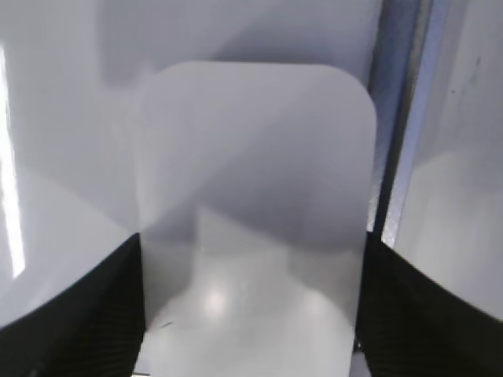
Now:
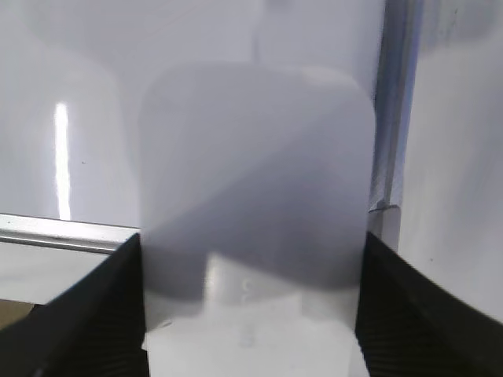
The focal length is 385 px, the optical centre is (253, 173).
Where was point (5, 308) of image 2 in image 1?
out of view
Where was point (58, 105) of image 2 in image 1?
out of view
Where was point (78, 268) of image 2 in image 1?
out of view
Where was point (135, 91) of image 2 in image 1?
out of view
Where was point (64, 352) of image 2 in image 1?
on the gripper
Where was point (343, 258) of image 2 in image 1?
moved
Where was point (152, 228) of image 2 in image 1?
moved
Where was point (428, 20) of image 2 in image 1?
[448, 68]
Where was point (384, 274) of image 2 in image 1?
on the gripper
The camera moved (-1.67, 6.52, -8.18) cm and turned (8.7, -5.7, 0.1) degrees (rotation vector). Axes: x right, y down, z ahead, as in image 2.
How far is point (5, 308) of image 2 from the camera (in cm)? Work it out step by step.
Same point in image 1: out of view, so can't triangulate
Estimated depth ≈ 26.5 cm
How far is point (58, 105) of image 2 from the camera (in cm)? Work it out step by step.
Same point in image 1: out of view, so can't triangulate
Estimated depth ≈ 23.0 cm
